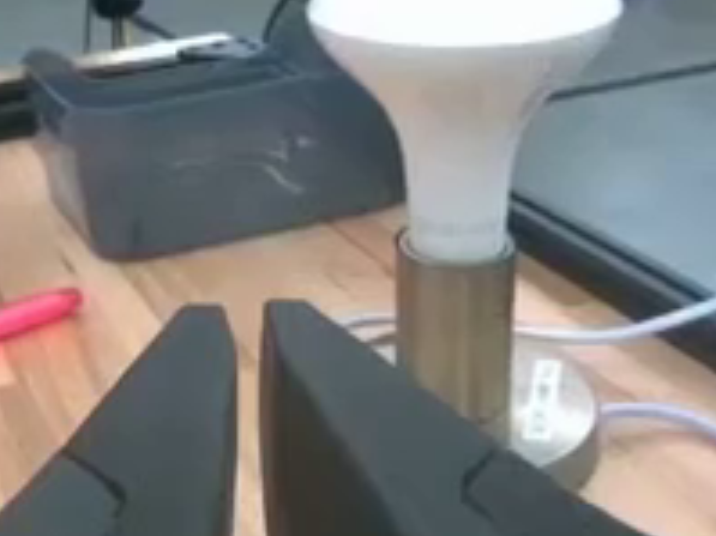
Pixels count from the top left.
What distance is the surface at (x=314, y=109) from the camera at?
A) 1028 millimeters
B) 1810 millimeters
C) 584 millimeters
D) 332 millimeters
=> C
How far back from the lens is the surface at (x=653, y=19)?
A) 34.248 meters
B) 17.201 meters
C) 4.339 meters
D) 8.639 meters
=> C
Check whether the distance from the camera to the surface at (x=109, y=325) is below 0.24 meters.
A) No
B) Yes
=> A
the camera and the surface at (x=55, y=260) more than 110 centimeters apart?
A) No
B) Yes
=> A
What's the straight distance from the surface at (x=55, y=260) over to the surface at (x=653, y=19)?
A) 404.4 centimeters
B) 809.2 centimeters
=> A
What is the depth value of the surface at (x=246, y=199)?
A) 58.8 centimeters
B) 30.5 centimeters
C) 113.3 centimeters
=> A
